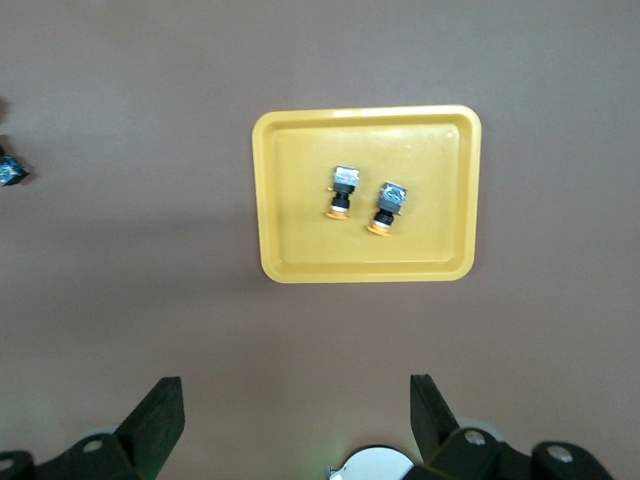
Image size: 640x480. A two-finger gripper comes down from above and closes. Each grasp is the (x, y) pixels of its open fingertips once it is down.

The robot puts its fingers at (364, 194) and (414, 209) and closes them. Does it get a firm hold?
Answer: Yes

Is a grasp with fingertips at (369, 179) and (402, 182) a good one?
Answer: No

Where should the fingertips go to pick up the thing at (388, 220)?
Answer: [[369, 202], [402, 215]]

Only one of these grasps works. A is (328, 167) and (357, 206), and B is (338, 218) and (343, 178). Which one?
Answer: A

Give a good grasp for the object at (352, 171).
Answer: [[326, 190], [359, 196]]

